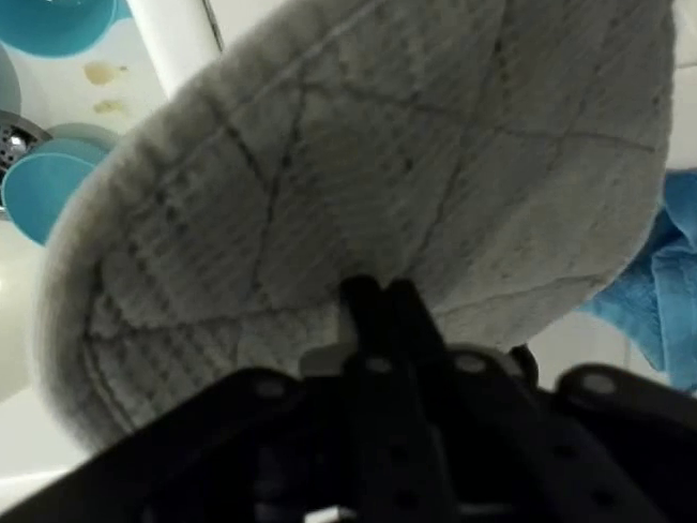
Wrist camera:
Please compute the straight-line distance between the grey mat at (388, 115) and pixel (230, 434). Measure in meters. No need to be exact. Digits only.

0.07

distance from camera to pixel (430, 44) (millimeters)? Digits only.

139

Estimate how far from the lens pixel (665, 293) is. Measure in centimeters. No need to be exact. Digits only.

39

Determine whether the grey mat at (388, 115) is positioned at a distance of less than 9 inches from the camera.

yes

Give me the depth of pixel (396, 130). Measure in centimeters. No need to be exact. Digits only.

15

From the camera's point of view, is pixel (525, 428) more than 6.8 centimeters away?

yes

